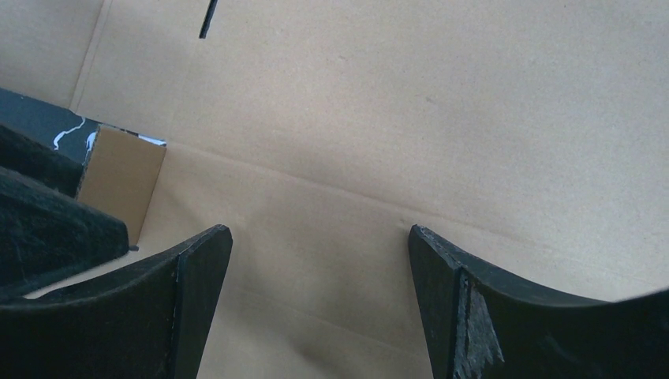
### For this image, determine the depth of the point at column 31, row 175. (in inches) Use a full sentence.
Seen from the camera, the point at column 31, row 175 lies at a depth of 4.9 inches.

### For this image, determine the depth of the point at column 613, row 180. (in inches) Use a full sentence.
Seen from the camera, the point at column 613, row 180 lies at a depth of 5.5 inches.

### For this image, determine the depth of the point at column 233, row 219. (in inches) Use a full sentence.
Seen from the camera, the point at column 233, row 219 lies at a depth of 6.8 inches.

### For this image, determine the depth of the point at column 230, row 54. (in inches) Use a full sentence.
Seen from the camera, the point at column 230, row 54 lies at a depth of 7.2 inches.

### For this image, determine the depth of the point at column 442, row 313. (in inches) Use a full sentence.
Seen from the camera, the point at column 442, row 313 lies at a depth of 4.2 inches.

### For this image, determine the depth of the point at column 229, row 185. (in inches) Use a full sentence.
Seen from the camera, the point at column 229, row 185 lies at a depth of 6.9 inches.

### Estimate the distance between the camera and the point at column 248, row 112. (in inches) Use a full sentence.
From where the picture was taken, the point at column 248, row 112 is about 7.0 inches away.

